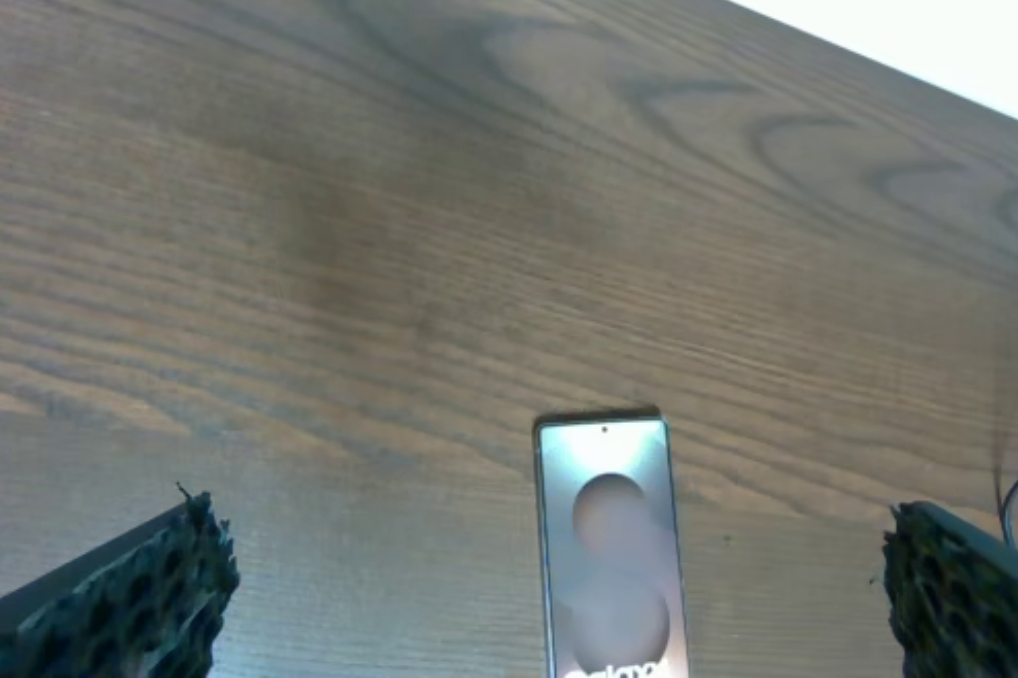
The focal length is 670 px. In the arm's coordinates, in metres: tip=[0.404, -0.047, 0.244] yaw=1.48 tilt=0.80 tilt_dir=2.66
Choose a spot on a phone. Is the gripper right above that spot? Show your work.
Phone: pixel (615, 604)
Spot straight below the gripper: (350, 504)
Error right in the image ~ 0.137 m
Error up in the image ~ -0.049 m
Image right, in the arm's axes = (cos(yaw), sin(yaw)) = (cos(1.48), sin(1.48)) = (0.091, 0.996)
Image up, in the arm's axes = (-sin(yaw), cos(yaw)) = (-0.996, 0.091)
Move = error right * image right + error up * image up = 0.137 * (0.091, 0.996) + (-0.049) * (-0.996, 0.091) = (0.061, 0.132) m
New position = tip + move = (0.404, -0.047) + (0.061, 0.132) = (0.465, 0.085) m
Distance to move = sqrt(0.061**2 + 0.132**2) = 0.145 m
Lined up (within 0.02 m)? 0.145 >= 0.02, so no
